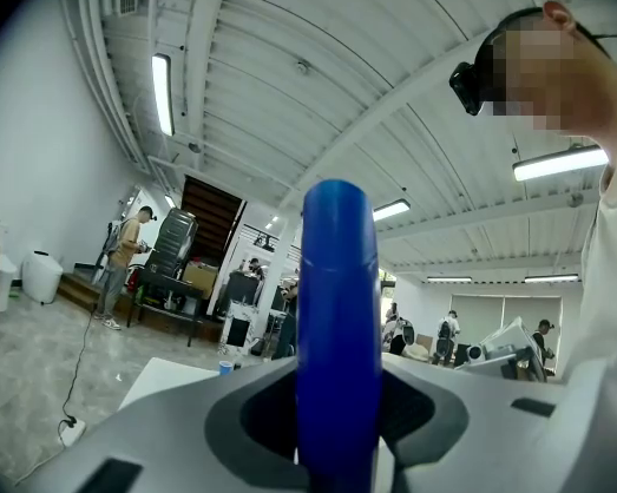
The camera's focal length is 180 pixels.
the spot at pixel (371, 104) depth estimate = 1.36 meters
distance between the spot at pixel (453, 132) and the spot at pixel (458, 235) = 2.07 meters
the spot at pixel (255, 179) distance from the spot at pixel (388, 235) = 2.72 meters
Distance (the spot at pixel (211, 130), the spot at pixel (371, 104)) = 2.14 meters
deeper object, the spot at pixel (453, 132) vs the spot at pixel (255, 179) = the spot at pixel (255, 179)
